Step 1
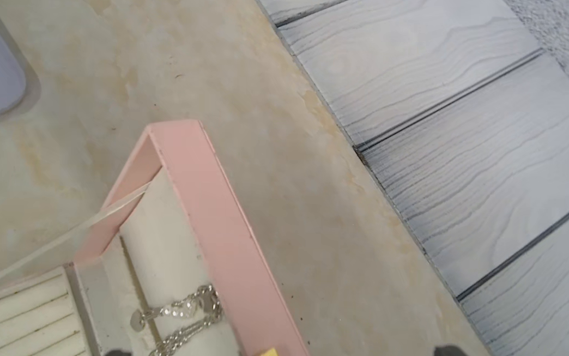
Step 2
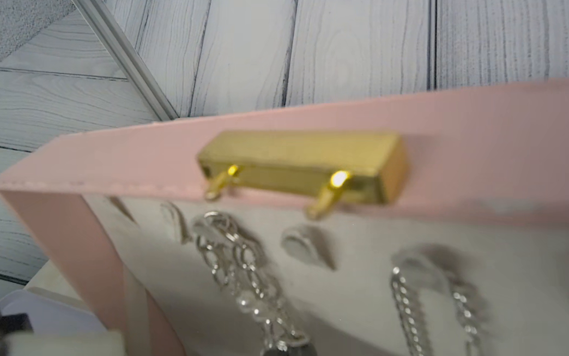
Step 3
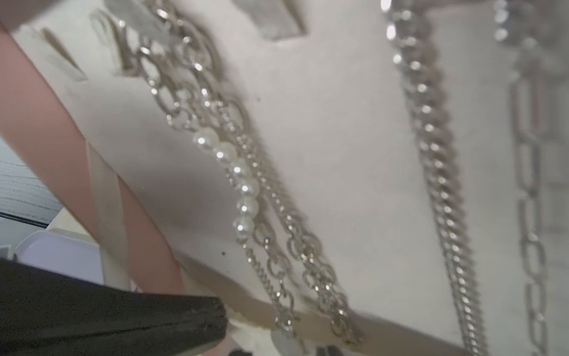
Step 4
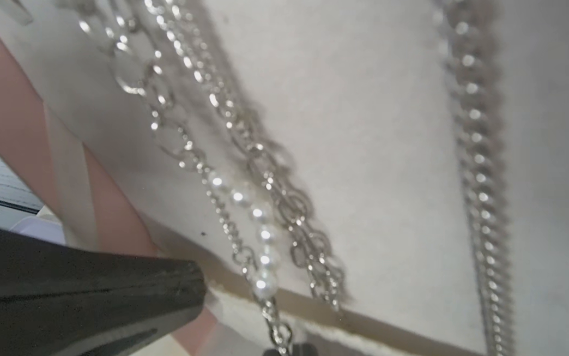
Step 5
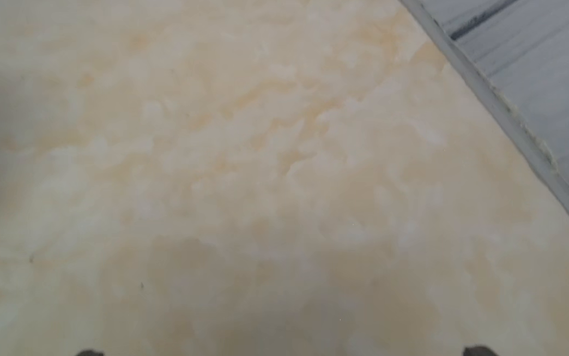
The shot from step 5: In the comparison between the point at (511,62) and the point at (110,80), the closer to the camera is the point at (110,80).
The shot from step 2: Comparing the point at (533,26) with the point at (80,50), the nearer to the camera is the point at (533,26).
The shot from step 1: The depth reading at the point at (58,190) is 348 millimeters.
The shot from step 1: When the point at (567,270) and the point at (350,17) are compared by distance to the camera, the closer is the point at (567,270).
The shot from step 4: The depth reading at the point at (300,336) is 112 millimeters.
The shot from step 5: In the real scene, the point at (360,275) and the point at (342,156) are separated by 68 millimeters, point to point.
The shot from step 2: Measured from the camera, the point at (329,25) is 416 millimeters away.
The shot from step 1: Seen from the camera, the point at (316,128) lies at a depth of 499 millimeters.
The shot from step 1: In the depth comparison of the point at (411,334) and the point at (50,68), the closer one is the point at (50,68).
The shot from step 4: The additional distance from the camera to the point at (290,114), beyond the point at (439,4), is 23 millimeters.
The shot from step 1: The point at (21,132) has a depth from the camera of 353 millimeters.
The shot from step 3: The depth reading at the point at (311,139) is 77 millimeters.
